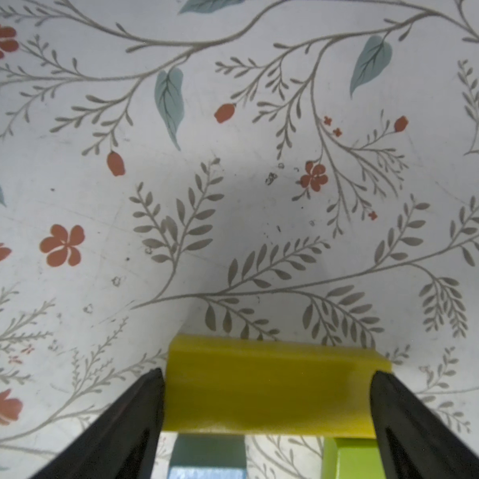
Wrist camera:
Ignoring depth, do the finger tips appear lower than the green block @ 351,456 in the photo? no
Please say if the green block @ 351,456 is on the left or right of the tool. right
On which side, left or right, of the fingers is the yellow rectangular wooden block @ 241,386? left
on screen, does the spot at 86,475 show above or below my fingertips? below
